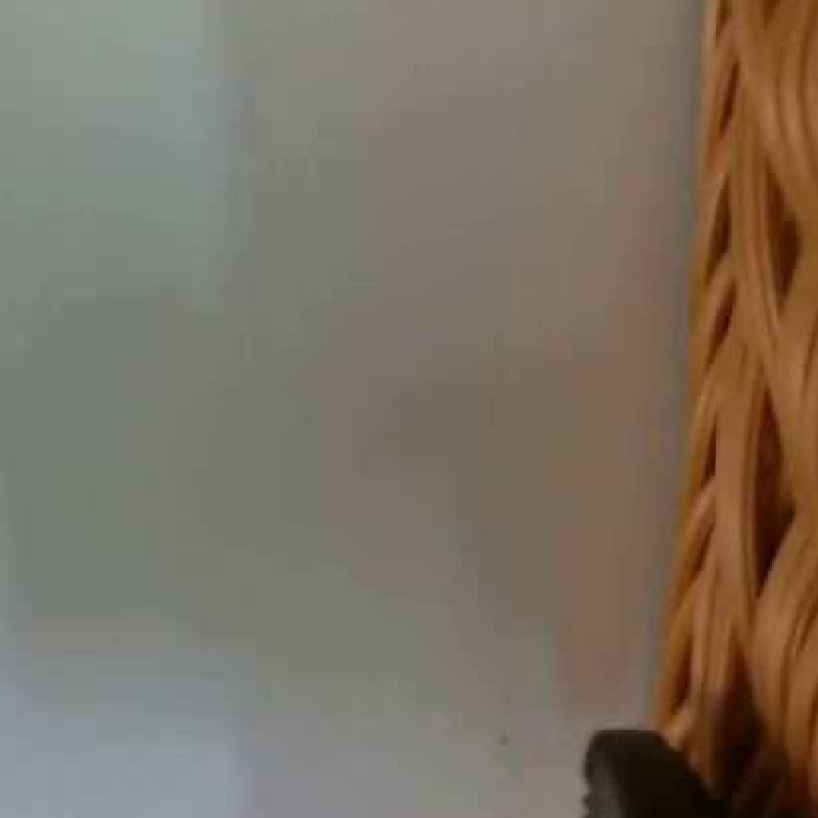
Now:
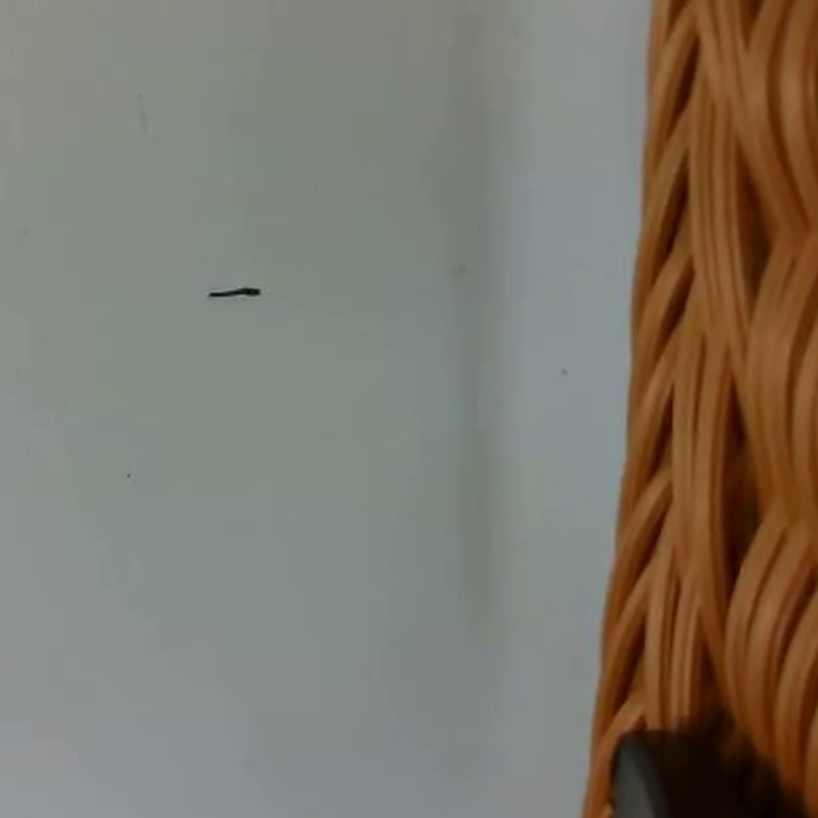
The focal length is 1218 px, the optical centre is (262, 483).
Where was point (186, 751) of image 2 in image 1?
out of view
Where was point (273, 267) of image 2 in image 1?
out of view
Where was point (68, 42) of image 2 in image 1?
out of view
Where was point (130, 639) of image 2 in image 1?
out of view
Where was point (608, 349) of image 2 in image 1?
out of view
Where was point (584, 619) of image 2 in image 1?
out of view
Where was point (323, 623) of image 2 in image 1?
out of view
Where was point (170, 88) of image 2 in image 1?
out of view
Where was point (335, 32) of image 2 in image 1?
out of view
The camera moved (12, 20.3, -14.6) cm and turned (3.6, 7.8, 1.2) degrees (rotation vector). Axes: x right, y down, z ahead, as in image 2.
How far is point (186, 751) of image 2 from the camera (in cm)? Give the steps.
In image 1: out of view, so can't triangulate
Depth by eye ≈ 35.3 cm
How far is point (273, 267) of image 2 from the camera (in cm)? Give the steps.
In image 1: out of view, so can't triangulate
Depth by eye ≈ 34.0 cm
